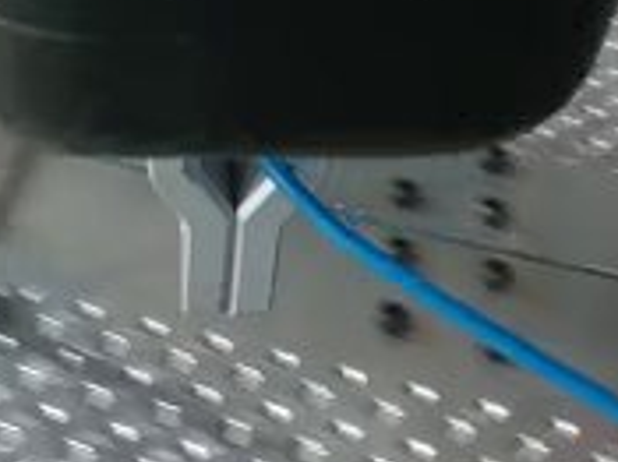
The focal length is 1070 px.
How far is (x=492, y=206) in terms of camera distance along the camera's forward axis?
0.387m

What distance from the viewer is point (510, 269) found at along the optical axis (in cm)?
36.1

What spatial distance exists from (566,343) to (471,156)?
0.290 ft

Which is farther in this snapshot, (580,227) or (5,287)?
(580,227)

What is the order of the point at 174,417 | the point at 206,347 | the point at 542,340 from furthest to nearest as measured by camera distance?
the point at 542,340
the point at 206,347
the point at 174,417

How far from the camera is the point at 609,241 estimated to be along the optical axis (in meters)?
0.386

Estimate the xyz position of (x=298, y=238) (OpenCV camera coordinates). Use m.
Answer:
(-0.004, 0.002, 0.358)

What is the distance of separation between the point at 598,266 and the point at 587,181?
0.148 ft

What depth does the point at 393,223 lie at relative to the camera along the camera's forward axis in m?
0.371

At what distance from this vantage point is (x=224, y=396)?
304mm

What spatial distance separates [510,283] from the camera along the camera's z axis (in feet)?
1.184

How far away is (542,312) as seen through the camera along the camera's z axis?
0.354 meters

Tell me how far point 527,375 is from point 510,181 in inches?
3.62

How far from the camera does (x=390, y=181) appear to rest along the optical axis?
38.7 cm

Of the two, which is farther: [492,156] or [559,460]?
[492,156]

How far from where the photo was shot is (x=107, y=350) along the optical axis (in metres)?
0.309

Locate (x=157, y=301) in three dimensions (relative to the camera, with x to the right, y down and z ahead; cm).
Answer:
(-4.6, 2.2, 32.6)

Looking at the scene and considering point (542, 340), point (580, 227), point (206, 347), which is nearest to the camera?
point (206, 347)

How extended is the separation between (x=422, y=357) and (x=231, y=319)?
58 millimetres

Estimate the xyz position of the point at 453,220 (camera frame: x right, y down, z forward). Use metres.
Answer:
(0.049, -0.004, 0.378)

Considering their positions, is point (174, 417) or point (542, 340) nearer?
point (174, 417)

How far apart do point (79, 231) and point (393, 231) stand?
4.15 inches
